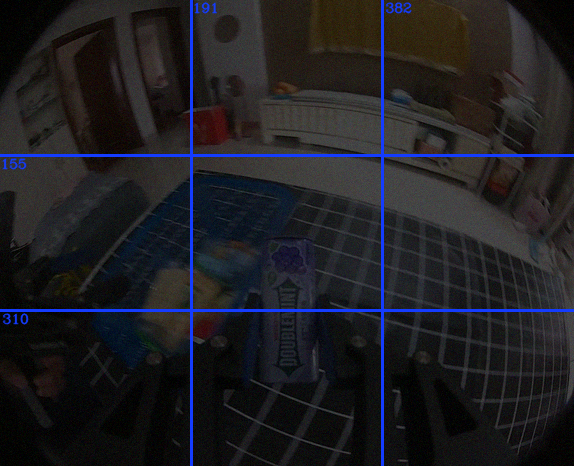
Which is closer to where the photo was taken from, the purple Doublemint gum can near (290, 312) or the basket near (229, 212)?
purple Doublemint gum can
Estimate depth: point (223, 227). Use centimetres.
36.0
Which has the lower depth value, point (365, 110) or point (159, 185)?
point (365, 110)
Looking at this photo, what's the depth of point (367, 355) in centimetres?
6.6
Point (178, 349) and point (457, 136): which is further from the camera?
point (457, 136)
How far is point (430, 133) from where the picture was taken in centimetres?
109.9
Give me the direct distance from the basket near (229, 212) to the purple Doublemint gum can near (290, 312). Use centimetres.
26.4
